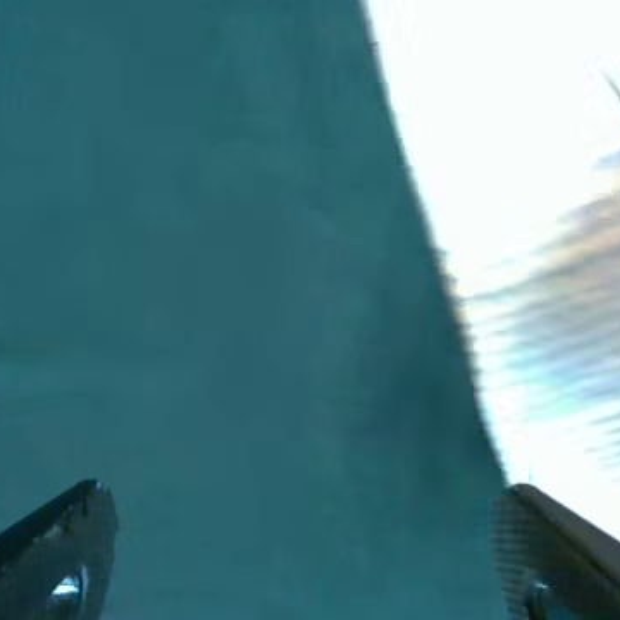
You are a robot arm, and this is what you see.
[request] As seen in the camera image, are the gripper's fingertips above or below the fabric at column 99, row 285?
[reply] below
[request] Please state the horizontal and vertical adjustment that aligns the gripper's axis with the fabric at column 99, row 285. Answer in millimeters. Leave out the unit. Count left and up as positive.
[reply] 95, -26
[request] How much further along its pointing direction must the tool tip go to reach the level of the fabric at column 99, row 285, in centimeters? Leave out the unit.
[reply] 16.6
